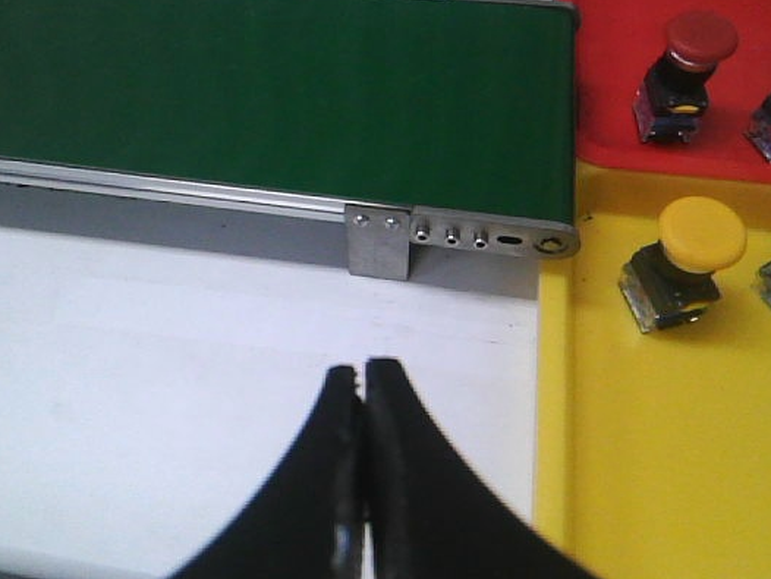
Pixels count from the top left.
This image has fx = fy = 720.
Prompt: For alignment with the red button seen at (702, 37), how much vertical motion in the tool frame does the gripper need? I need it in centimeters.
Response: 2.7 centimetres up

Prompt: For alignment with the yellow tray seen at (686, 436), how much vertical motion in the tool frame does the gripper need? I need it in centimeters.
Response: 14.8 centimetres down

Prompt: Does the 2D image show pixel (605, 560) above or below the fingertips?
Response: Below

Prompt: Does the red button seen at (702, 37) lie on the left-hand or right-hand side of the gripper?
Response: Right

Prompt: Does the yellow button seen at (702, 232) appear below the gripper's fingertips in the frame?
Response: No

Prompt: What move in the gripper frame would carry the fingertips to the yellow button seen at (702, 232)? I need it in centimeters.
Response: 14.8 centimetres to the right, 4.6 centimetres down, 20.3 centimetres forward

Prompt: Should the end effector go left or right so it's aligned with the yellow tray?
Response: Right

